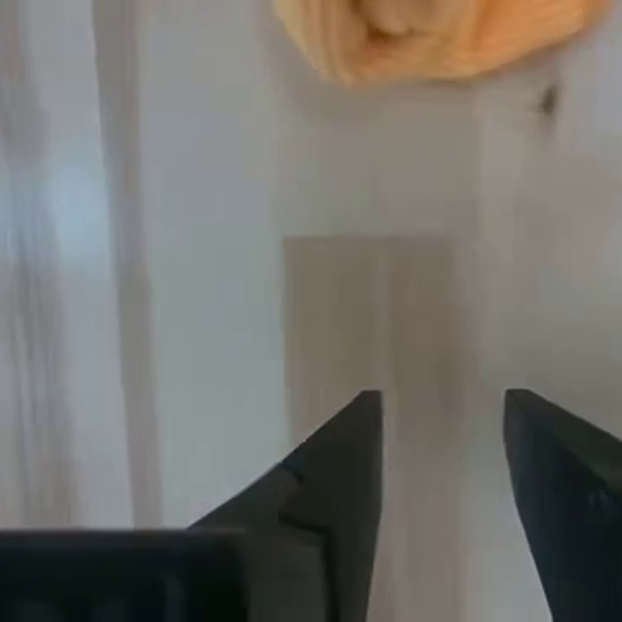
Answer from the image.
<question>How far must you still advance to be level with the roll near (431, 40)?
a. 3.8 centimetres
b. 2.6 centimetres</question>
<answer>b. 2.6 centimetres</answer>
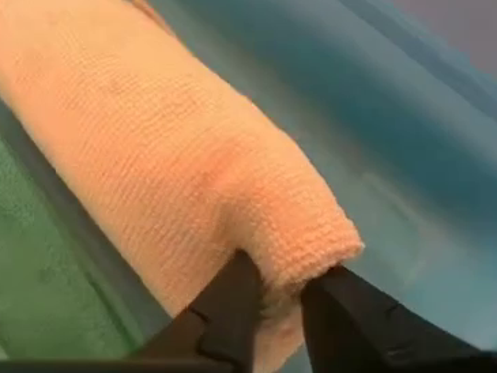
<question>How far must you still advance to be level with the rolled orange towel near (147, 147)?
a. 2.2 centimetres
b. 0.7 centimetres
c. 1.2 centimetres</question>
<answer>a. 2.2 centimetres</answer>
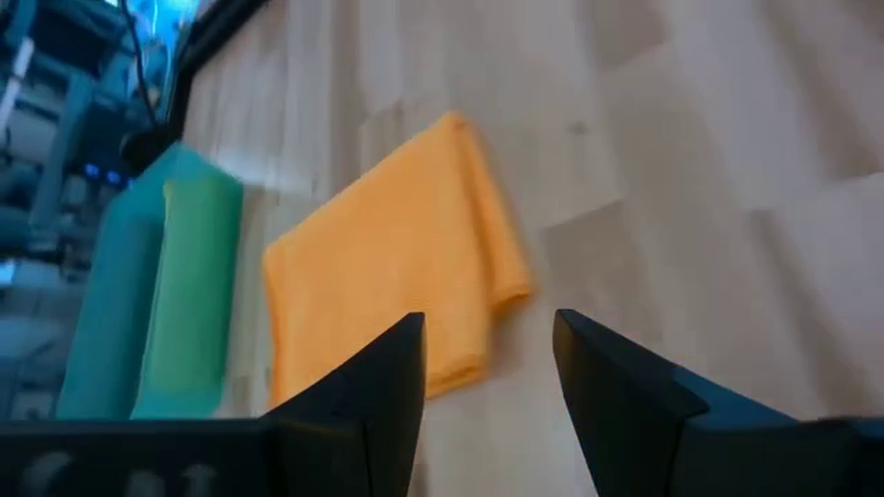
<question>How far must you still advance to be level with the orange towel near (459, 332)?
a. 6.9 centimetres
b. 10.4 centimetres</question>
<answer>b. 10.4 centimetres</answer>
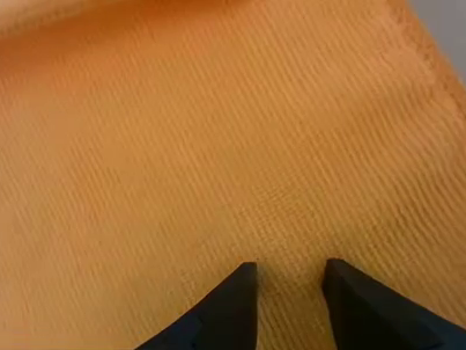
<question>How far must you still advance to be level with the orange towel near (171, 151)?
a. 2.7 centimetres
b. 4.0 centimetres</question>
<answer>a. 2.7 centimetres</answer>
